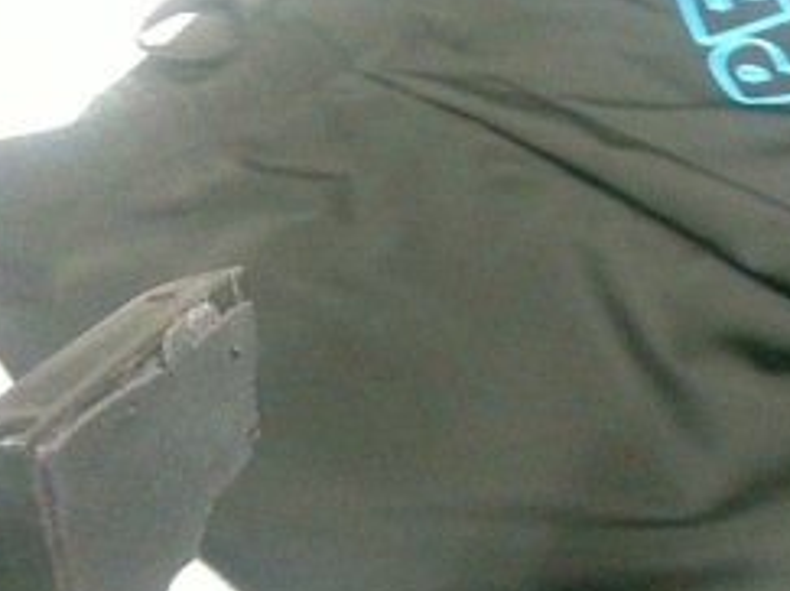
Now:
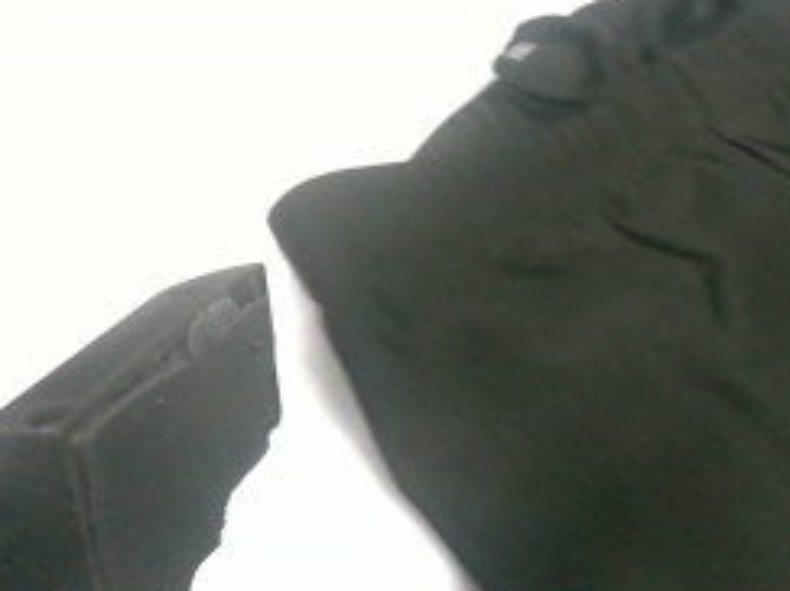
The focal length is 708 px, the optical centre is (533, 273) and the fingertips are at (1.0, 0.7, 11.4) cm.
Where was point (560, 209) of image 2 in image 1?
[192, 156]
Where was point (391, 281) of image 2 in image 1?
[15, 240]
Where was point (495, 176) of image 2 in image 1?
[134, 138]
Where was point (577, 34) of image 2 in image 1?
[227, 2]
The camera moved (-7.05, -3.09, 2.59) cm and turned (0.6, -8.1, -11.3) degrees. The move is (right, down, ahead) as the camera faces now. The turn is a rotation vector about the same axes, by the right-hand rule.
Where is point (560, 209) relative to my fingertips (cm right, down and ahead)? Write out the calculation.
In image 1: (192, 156)
Lens distortion: small
Corrected for the turn = (192, 156) rotated by (-0.6, 8.1, 11.3) degrees = (335, 118)
Parallax in x = 335 - 560 = -225 px
Pixels from centre = 335 - 533 = -198 px
Depth = (focal length * move right - pixels from centre * move ahead) / parallax = (708 * (-7.05) - (-198) * 2.59) / (-225) = (-4991.4 - (-512.82)) / (-225) = -4478.58 / (-225) = 19.9 cm
Right of the camera = (x - centre x) * depth / focal length = (560 - 533) * 19.9 / 708 = 0.8 cm
Down from the camera = (y - centre y) * depth / focal length = (209 - 273) * 19.9 / 708 = -1.8 cm
Offset = (right, down, depth) - fingertips = (0.8, -1.8, 19.9) - (1.0, 0.7, 11.4) = (-0.2, -2.5, 8.5) cm
Between the fingers? no
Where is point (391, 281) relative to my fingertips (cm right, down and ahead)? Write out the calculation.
In image 1: (15, 240)
Lens distortion: small
Corrected for the turn = (15, 240) rotated by (-0.6, 8.1, 11.3) degrees = (169, 167)
Parallax in x = 169 - 391 = -222 px
Pixels from centre = 169 - 533 = -364 px
Depth = (focal length * move right - pixels from centre * move ahead) / parallax = (708 * (-7.05) - (-364) * 2.59) / (-222) = (-4991.4 - (-942.76)) / (-222) = -4048.64 / (-222) = 18.2 cm
Right of the camera = (x - centre x) * depth / focal length = (391 - 533) * 18.2 / 708 = -3.7 cm
Down from the camera = (y - centre y) * depth / focal length = (281 - 273) * 18.2 / 708 = 0.2 cm
Offset = (right, down, depth) - fingertips = (-3.7, 0.2, 18.2) - (1.0, 0.7, 11.4) = (-4.7, -0.5, 6.8) cm
Between the fingers? no
